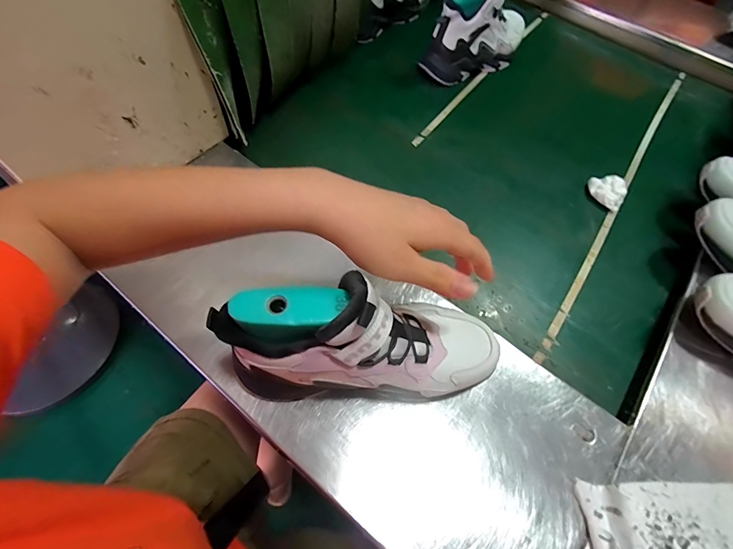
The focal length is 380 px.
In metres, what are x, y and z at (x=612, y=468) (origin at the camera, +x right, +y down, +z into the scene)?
(0.234, 0.185, 0.360)

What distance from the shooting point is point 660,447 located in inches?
14.62

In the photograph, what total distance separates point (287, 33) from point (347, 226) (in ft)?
1.398

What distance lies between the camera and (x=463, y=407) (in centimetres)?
37.9

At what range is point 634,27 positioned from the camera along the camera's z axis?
2.837 ft

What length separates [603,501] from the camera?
0.339 m

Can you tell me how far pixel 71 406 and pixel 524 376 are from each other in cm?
118.3

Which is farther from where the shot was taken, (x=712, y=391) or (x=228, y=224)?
(x=712, y=391)

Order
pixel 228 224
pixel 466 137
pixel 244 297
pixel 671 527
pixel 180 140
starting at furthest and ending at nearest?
pixel 466 137
pixel 180 140
pixel 671 527
pixel 244 297
pixel 228 224

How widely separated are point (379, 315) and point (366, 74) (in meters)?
0.519

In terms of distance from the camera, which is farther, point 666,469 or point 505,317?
point 505,317

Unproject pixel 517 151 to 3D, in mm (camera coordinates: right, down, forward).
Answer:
(248, -202, 618)

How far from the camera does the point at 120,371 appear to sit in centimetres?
109.6

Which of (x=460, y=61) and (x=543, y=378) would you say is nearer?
(x=543, y=378)

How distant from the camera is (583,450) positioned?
0.366m

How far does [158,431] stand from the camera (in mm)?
538

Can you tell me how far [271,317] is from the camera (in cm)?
26.7

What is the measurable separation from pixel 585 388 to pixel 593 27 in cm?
84.5

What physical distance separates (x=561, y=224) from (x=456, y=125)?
0.241 m

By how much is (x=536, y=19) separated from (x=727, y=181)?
552 mm

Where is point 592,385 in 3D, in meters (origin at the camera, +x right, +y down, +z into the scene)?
(0.259, 0.127, 0.432)

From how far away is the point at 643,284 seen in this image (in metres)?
0.513

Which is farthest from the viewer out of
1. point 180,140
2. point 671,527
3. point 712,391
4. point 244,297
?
point 180,140
